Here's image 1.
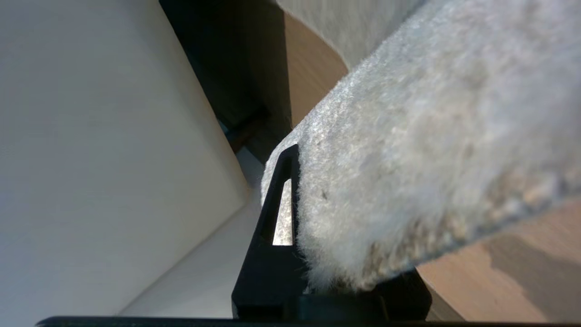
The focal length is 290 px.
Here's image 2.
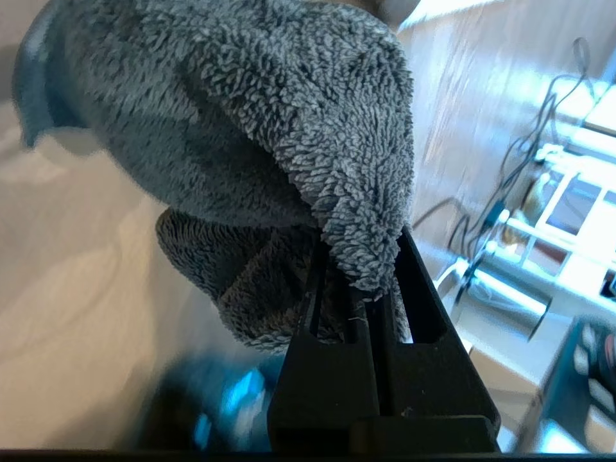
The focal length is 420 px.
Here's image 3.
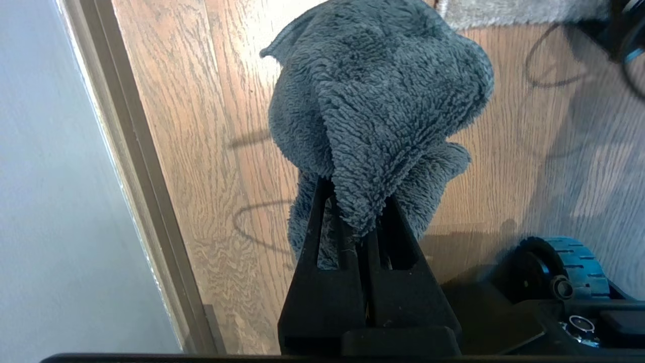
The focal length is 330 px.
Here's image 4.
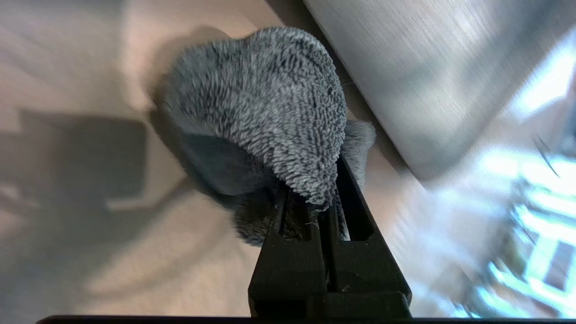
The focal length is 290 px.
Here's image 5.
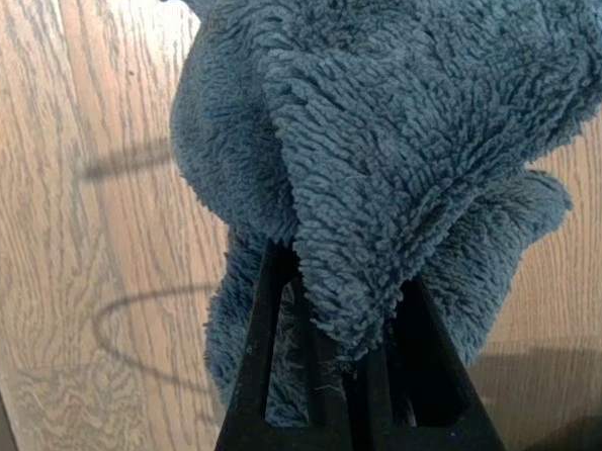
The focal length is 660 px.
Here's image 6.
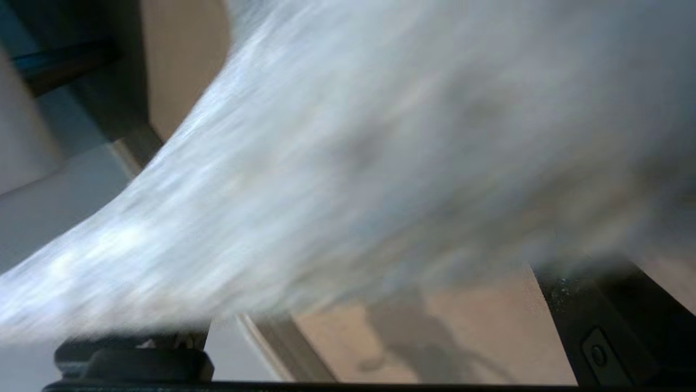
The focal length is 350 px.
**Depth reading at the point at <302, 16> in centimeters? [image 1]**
30.4 centimetres

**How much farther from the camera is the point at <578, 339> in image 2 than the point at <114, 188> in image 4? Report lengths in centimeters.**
30.5 centimetres

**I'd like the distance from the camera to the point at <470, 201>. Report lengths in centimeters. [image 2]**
114.4 centimetres

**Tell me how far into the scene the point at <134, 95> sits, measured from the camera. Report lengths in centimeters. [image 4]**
15.3 centimetres

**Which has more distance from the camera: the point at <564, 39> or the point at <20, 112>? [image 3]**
The point at <564, 39>

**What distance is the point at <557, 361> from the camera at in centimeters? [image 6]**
22.6 centimetres

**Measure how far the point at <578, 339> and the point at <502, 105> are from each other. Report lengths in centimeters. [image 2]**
69.6 centimetres

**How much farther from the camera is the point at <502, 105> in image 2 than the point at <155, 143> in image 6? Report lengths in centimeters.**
46.1 centimetres

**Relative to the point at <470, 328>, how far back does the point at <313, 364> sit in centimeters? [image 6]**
28.8 centimetres

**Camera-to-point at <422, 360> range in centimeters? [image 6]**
37.8 centimetres

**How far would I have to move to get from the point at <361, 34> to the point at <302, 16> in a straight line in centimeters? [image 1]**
7.8 centimetres

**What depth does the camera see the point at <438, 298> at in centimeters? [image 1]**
56.7 centimetres

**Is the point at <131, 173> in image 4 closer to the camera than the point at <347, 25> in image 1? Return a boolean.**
True

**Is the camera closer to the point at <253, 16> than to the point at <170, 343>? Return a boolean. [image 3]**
True

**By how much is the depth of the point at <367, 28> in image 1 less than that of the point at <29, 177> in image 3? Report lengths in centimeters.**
6.4 centimetres

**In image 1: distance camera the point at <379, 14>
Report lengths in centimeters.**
23.2 centimetres

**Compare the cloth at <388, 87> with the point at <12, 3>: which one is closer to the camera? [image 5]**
The cloth at <388, 87>

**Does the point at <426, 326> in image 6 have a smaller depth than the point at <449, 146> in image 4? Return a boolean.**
False

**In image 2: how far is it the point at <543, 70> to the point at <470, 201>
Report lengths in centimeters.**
41.2 centimetres

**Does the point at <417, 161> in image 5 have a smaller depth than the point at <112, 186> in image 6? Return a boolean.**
True

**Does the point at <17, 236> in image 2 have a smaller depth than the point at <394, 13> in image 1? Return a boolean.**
False

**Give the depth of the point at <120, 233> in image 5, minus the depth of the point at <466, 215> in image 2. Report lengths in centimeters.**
-66.8 centimetres

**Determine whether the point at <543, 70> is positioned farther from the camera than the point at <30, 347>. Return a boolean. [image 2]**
True

